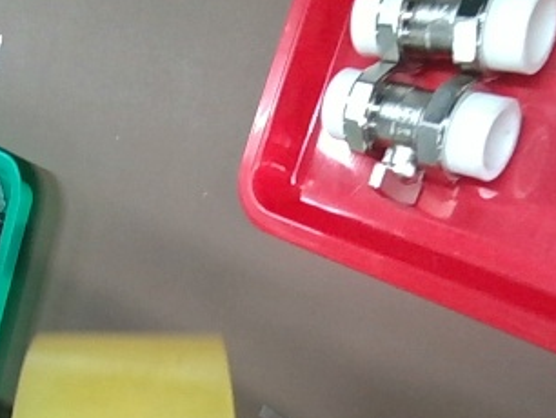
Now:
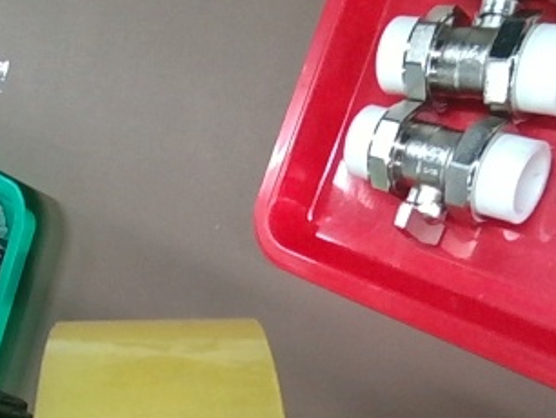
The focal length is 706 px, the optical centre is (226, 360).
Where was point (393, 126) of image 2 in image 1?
[367, 87]
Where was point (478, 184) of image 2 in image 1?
[448, 142]
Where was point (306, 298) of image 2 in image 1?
[291, 261]
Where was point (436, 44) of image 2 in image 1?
[408, 5]
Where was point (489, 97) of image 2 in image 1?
[457, 56]
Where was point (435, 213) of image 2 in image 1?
[409, 173]
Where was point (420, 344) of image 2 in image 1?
[400, 302]
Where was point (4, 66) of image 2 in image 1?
out of view
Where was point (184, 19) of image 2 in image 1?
out of view
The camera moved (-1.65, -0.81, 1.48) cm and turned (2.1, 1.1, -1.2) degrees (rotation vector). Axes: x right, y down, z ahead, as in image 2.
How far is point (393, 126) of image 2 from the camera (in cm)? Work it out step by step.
Match in image 1: (367, 87)
Lens distortion: small
Without the rotation = (367, 87) rotated by (-2.1, -1.1, 1.2) degrees = (357, 120)
Parallax in x = 357 - 393 = -36 px
Pixels from centre = 357 - 226 = 131 px
Depth = (focal length × move right - pixels from centre × move ahead) / parallax = (706 × (-1.65) - 131 × 1.48) / (-36) = (-1164.9 - 193.88) / (-36) = -1358.78 / (-36) = 37.7 cm
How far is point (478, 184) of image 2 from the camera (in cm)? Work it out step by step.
Match in image 1: (448, 142)
Lens distortion: small
Without the rotation = (448, 142) rotated by (-2.1, -1.1, 1.2) degrees = (435, 176)
Parallax in x = 435 - 478 = -43 px
Pixels from centre = 435 - 226 = 209 px
Depth = (focal length × move right - pixels from centre × move ahead) / parallax = (706 × (-1.65) - 209 × 1.48) / (-43) = (-1164.9 - 309.32) / (-43) = -1474.22 / (-43) = 34.3 cm
